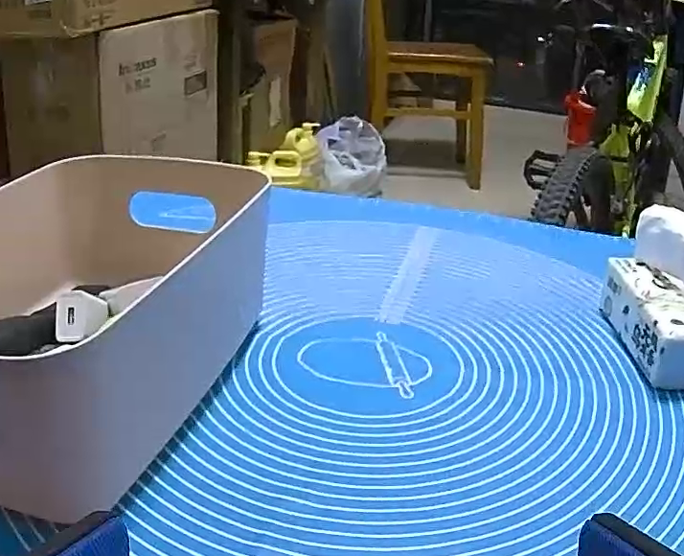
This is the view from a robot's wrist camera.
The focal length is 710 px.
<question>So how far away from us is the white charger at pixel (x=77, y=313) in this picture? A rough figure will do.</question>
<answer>~49 cm</answer>
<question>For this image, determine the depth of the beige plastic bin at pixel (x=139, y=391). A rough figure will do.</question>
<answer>~37 cm</answer>
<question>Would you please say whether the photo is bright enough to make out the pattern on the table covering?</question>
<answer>Yes, it is bright enough for the pale lines to be seen clearly.</answer>
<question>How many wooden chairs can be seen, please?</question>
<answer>There is one wooden chair in view.</answer>
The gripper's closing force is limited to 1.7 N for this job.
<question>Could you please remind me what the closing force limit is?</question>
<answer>The closing force limit is 1.7 N.</answer>
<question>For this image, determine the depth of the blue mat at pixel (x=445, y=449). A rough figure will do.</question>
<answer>~44 cm</answer>
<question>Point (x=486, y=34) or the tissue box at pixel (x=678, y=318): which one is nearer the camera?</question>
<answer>The tissue box at pixel (x=678, y=318)</answer>
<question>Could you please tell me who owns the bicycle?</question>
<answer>Sorry, I can't tell.</answer>
